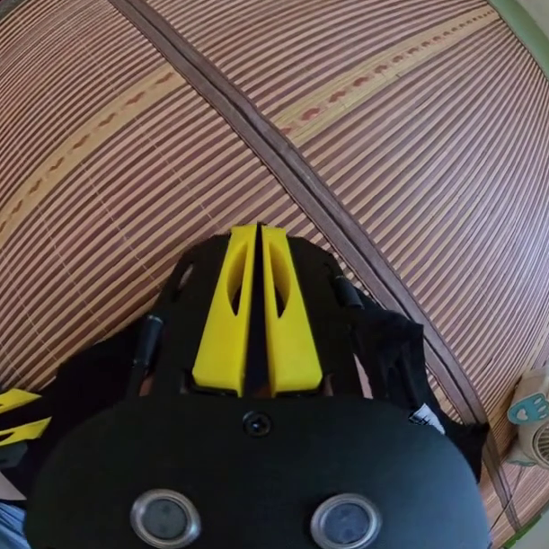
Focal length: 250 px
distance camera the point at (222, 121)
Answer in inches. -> 9.0 in
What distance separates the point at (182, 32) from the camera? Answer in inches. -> 8.4 in
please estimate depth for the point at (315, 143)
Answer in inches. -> 9.3 in
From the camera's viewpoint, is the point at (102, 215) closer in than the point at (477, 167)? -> yes
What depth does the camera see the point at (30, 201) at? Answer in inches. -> 8.2 in
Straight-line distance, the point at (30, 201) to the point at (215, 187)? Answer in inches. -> 9.5 in
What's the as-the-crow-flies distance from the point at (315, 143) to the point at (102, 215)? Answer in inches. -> 9.2 in
